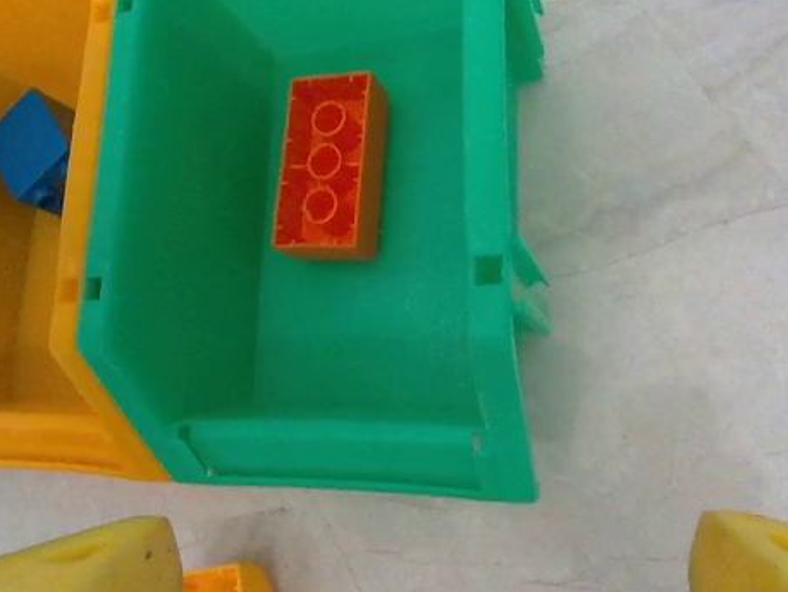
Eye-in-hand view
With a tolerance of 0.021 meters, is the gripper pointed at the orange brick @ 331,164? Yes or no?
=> No
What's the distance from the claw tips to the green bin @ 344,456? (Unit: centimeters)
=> About 10.8 centimeters
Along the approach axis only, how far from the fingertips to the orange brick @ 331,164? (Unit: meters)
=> About 0.166 meters
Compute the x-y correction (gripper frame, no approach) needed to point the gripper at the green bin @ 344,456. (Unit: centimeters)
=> 2.4 centimeters to the left, 5.7 centimeters down
